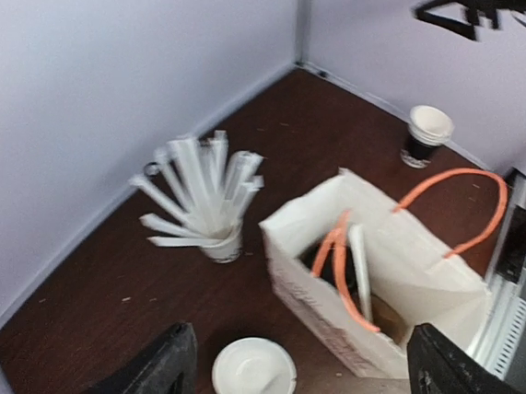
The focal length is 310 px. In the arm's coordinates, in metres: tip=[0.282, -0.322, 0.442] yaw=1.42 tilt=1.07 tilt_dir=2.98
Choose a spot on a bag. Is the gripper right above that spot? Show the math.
Bag: pixel (431, 288)
Spot straight below the gripper: (297, 373)
Offset right in the picture ≈ 0.158 m
Offset up in the picture ≈ 0.085 m
Picture right, in the arm's axes = (cos(yaw), sin(yaw)) = (cos(1.42), sin(1.42)) = (0.150, 0.989)
Picture up, in the arm's axes = (-sin(yaw), cos(yaw)) = (-0.989, 0.150)
Move = offset right * picture right + offset up * picture up = 0.158 * (0.150, 0.989) + 0.085 * (-0.989, 0.150) = (-0.060, 0.169) m
Target = tip + move = (0.282, -0.322) + (-0.060, 0.169) = (0.222, -0.153) m
Length of the move = sqrt((-0.060)^2 + 0.169^2) = 0.179 m
Lined up (within 0.02 m)? 0.179 >= 0.02, so no
